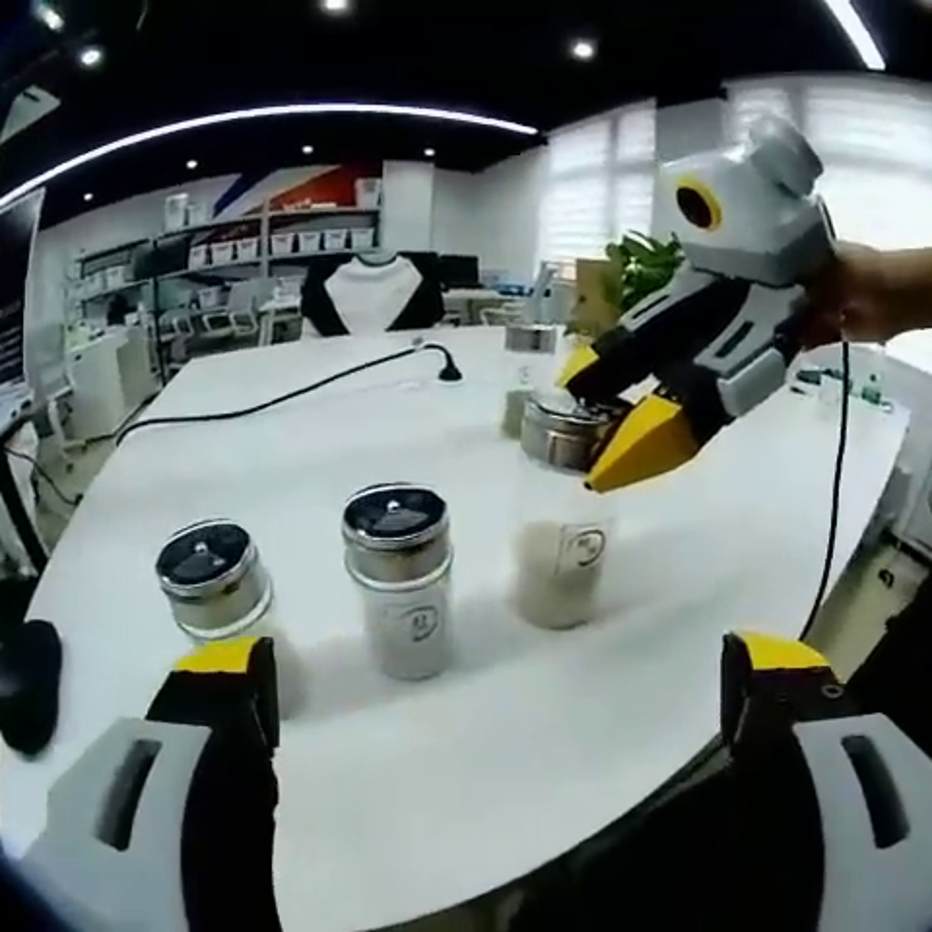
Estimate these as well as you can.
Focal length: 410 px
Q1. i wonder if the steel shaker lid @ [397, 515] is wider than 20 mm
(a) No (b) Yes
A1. (b)

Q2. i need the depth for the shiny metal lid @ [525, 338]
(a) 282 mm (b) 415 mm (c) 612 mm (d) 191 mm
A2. (b)

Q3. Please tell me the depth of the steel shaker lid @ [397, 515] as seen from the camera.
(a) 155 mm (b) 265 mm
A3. (a)

